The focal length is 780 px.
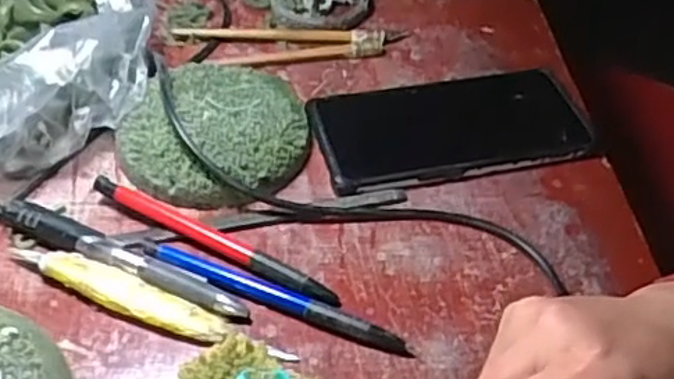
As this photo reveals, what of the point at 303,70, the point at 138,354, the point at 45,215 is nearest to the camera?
the point at 138,354

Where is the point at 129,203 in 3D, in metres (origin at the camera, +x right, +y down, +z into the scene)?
(-0.109, 0.007, 0.413)

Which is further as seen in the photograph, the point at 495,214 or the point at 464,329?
the point at 495,214

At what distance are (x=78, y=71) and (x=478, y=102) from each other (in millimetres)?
238

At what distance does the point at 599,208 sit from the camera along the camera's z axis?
1.439 ft

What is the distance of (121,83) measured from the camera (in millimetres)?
432

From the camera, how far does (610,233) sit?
42.3 centimetres

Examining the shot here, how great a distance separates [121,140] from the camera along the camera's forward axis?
17.12 inches

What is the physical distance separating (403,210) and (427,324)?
7.2 cm

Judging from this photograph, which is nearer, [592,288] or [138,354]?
[138,354]

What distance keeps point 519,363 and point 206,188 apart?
19.7 centimetres

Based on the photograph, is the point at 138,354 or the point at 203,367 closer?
the point at 203,367

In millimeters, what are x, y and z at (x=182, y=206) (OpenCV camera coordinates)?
(-82, 9, 418)

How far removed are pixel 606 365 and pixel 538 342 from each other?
0.027 m

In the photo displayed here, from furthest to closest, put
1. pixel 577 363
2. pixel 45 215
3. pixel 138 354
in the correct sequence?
pixel 45 215 > pixel 138 354 > pixel 577 363

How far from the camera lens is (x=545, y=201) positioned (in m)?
0.438

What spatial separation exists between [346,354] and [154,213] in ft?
0.419

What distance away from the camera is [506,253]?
410mm

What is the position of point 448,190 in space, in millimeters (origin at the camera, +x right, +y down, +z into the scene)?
(63, 1, 441)

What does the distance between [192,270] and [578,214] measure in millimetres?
214

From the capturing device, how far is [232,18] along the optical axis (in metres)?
0.549

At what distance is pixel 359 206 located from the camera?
42.4cm

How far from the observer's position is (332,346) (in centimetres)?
36.4
